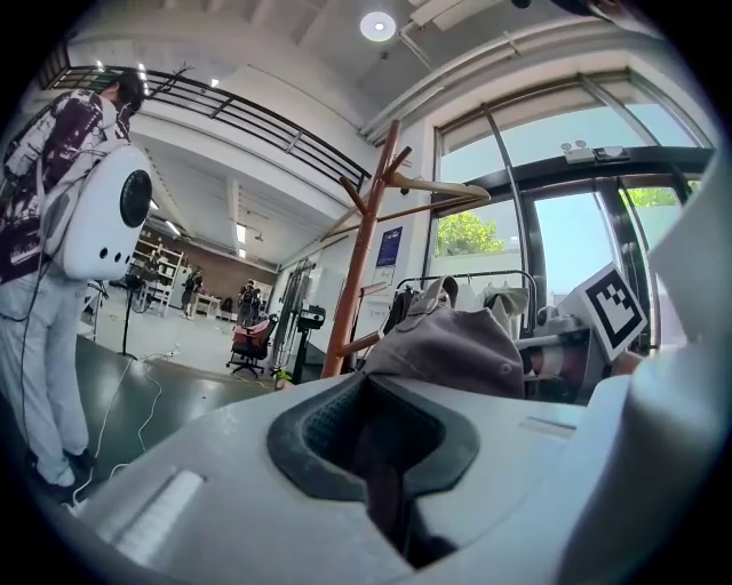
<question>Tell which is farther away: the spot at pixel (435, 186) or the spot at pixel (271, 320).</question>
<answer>the spot at pixel (271, 320)</answer>
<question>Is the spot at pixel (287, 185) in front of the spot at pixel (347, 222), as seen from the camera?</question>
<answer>yes</answer>
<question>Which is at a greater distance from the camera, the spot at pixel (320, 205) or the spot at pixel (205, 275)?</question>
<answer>the spot at pixel (205, 275)</answer>
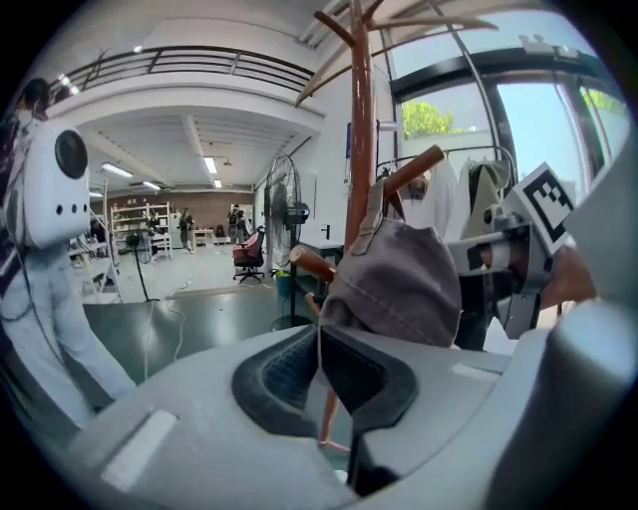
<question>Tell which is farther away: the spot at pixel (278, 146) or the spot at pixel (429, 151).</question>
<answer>the spot at pixel (278, 146)</answer>
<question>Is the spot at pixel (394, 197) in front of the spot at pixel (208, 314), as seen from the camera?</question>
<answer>yes</answer>
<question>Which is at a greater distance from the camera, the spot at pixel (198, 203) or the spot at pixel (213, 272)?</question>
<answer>the spot at pixel (198, 203)</answer>
